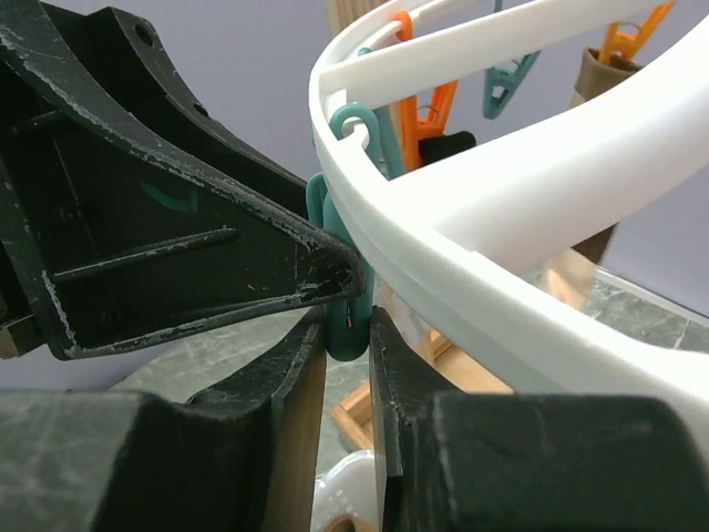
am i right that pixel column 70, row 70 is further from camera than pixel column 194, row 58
no
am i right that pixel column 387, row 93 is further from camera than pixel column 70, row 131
yes
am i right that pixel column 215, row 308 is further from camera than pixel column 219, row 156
no
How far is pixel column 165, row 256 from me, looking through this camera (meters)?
Its depth is about 0.120 m.
